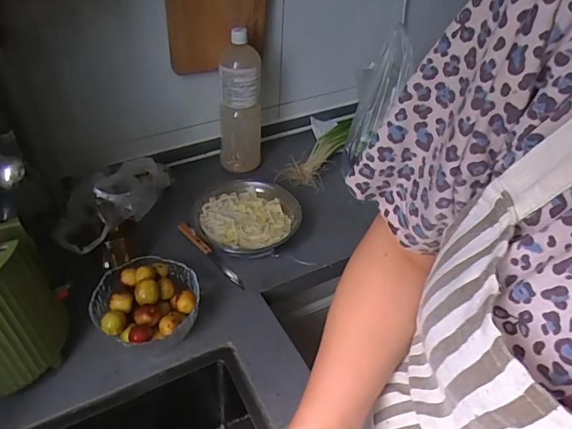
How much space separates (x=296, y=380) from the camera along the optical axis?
0.59 meters

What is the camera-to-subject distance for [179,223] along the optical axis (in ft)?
2.73

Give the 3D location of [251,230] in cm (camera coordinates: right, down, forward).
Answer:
(-6.4, 3.0, 77.0)

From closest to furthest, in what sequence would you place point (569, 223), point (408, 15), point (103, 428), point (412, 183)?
1. point (569, 223)
2. point (412, 183)
3. point (103, 428)
4. point (408, 15)

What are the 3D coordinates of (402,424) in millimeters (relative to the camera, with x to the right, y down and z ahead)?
(99, 181, 374)

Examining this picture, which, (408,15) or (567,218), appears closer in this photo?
(567,218)

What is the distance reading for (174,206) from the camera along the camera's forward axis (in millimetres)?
882

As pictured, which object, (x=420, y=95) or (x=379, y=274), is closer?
(x=420, y=95)

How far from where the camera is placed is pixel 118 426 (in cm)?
64.7

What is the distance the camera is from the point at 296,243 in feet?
2.68

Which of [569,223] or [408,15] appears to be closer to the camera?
[569,223]

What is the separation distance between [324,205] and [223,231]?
24.5 cm

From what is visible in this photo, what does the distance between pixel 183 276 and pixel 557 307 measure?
1.856 ft

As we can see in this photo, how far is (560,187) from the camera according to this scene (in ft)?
0.63

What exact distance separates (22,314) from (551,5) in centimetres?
57.3

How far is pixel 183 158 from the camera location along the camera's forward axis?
1.00 meters

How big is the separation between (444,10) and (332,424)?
1.13 m

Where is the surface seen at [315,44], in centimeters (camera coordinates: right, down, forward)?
(7.1, -42.3, 106.3)

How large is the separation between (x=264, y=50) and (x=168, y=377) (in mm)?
731

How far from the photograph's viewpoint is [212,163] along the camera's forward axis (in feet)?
3.39

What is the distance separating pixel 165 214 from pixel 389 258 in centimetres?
57.9

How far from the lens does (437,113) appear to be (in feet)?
0.88

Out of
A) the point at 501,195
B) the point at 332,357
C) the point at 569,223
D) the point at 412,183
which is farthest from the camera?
the point at 332,357
